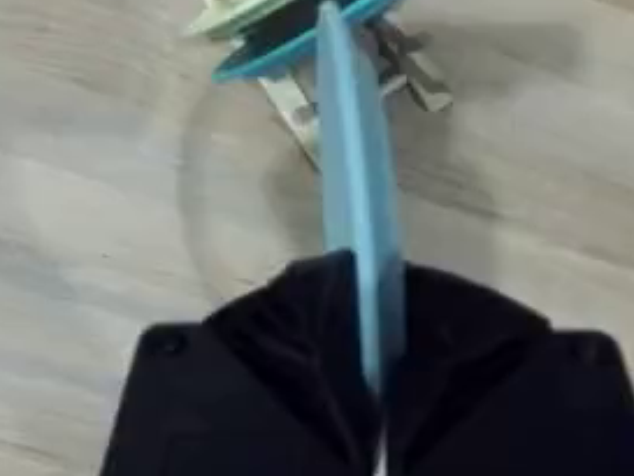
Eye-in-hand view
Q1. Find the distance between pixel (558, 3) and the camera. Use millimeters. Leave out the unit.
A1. 460

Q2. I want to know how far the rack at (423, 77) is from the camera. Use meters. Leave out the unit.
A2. 0.455

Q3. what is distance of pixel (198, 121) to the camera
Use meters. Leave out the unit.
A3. 0.463

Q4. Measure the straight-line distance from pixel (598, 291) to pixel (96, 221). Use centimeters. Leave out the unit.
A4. 28.7

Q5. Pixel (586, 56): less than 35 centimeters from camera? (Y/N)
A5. N

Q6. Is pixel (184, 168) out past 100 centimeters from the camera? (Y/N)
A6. N

